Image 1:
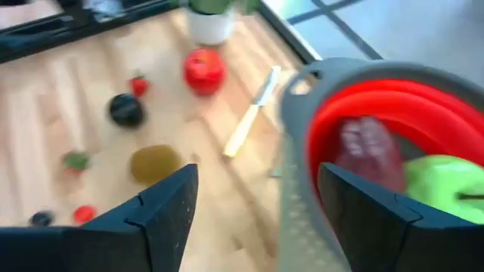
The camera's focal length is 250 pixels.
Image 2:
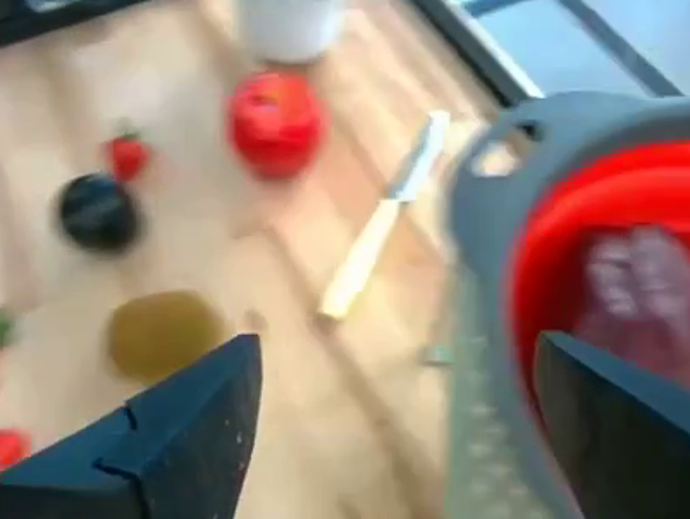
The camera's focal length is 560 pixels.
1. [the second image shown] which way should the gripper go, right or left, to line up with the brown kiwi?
left
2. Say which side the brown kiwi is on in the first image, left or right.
left
